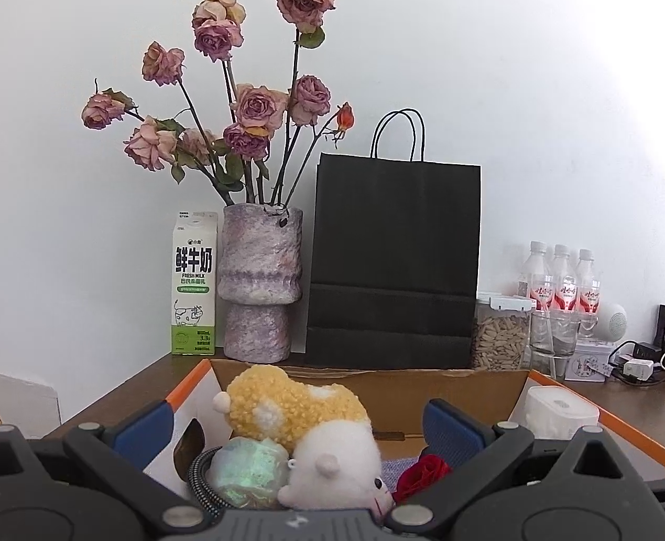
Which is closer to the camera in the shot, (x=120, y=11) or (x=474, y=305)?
(x=474, y=305)

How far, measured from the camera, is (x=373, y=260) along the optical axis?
22.46 inches

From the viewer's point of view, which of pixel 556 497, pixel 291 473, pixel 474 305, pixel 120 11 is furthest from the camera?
pixel 120 11

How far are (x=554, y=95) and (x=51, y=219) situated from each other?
1.091 metres

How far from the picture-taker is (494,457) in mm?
76

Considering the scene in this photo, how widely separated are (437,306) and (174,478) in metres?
0.455

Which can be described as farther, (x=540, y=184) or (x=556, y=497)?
(x=540, y=184)

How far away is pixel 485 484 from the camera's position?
0.066 metres

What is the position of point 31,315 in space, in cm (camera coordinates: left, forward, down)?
(67.2, 68.4, 8.5)

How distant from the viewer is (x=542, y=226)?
67.2cm

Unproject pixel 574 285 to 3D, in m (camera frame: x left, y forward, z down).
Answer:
(-0.457, 0.637, 0.017)

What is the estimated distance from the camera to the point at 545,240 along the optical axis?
0.672 meters

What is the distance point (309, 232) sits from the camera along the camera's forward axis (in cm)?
64.3

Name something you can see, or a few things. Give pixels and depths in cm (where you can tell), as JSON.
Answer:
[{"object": "clear plastic container", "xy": [558, 416]}, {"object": "black paper bag", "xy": [393, 264], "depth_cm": 57.0}, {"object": "pale green crinkled packet", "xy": [249, 473], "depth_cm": 19.8}, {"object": "milk carton", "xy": [194, 285], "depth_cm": 58.4}, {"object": "orange-edged cardboard box", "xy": [475, 390], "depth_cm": 35.3}]

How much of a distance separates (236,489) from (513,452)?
0.558ft

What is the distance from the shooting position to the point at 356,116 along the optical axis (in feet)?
2.187

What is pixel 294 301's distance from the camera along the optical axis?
586mm

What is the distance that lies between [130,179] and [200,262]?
26.3 centimetres
